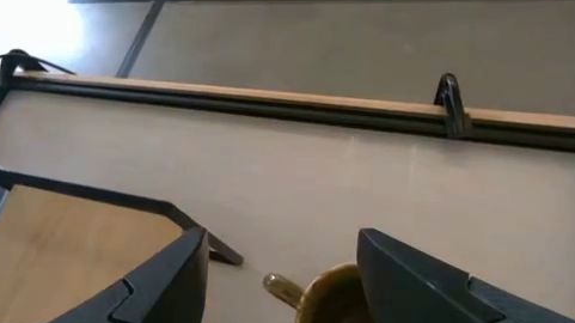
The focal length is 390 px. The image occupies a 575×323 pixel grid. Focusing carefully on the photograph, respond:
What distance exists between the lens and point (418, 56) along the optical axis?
143.2 centimetres

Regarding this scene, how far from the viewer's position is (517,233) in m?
0.40

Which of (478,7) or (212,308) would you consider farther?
(478,7)

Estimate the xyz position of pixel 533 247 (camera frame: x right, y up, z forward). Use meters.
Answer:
(0.240, -0.084, 0.391)

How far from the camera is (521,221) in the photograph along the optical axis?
0.41 m

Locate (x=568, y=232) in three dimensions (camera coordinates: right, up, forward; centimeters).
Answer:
(27.1, -6.9, 39.0)

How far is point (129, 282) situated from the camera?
6.7 cm

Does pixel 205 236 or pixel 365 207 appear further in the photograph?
pixel 365 207

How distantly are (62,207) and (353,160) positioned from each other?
0.32m

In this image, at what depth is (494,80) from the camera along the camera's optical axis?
1.33 m

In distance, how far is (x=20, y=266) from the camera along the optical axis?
32.2 centimetres

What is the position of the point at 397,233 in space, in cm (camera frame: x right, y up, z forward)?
(11.7, -7.8, 42.3)

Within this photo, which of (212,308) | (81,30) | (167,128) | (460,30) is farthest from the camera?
(81,30)

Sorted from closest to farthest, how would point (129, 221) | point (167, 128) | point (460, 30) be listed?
point (129, 221) → point (167, 128) → point (460, 30)

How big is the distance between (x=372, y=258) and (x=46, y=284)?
31.9 centimetres

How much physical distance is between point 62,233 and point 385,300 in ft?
1.08

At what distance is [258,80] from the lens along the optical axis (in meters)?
1.53

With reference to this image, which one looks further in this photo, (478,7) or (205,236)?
(478,7)

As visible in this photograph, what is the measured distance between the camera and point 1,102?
65.7 cm

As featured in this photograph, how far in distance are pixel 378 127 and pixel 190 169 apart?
250 mm

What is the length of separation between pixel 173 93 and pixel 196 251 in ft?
1.74

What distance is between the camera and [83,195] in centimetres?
33.8

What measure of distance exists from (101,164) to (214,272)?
0.826ft
